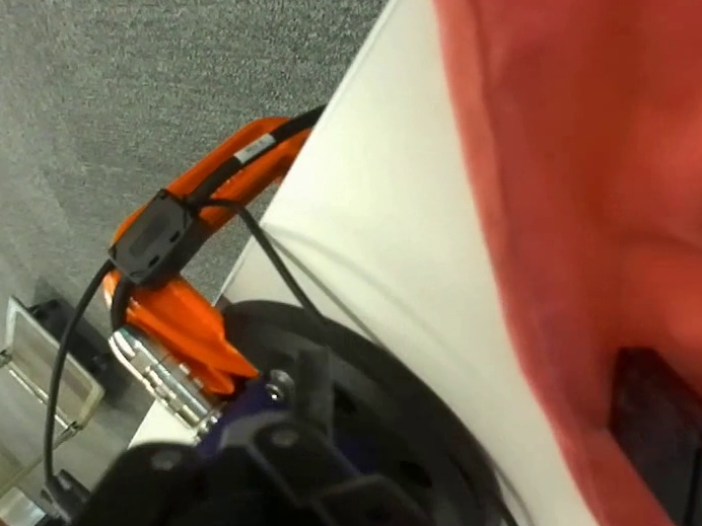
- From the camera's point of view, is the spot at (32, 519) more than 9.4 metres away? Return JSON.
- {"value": false}
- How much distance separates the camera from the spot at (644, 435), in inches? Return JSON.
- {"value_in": 6.1}
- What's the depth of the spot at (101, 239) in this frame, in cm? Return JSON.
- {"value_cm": 217.3}
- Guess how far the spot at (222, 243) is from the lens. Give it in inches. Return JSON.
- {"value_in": 12.7}
